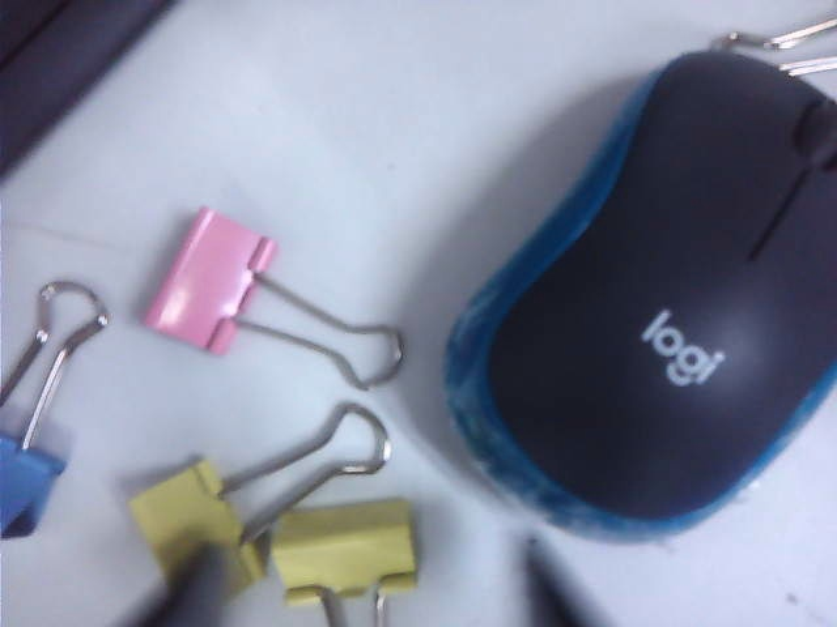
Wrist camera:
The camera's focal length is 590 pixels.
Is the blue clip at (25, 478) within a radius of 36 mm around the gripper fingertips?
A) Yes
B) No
B) No
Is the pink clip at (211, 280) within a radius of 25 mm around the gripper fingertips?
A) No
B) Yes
A) No
